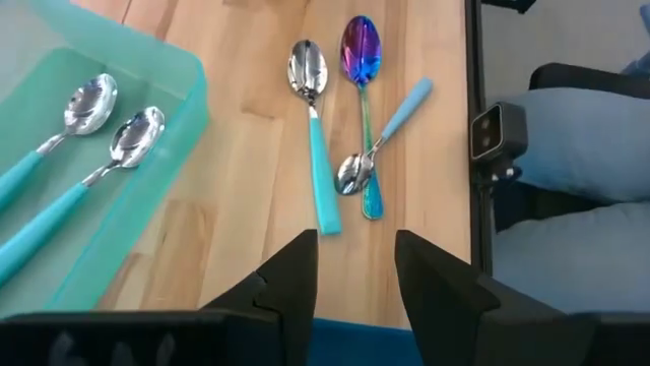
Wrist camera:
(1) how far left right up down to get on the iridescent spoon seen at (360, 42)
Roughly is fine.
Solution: right: 2 cm and up: 8 cm
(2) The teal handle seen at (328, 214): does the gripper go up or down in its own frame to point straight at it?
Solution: down
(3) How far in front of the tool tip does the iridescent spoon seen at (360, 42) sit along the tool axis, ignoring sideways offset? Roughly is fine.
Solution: 26 cm
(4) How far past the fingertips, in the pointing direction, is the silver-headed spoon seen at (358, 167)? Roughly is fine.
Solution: 20 cm
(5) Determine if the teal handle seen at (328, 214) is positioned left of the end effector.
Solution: yes
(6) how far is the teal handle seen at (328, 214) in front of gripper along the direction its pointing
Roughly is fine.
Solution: 16 cm
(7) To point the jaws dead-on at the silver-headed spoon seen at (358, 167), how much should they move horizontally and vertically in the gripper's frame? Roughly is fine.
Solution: right: 2 cm and down: 3 cm
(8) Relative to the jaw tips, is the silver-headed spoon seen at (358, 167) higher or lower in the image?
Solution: higher
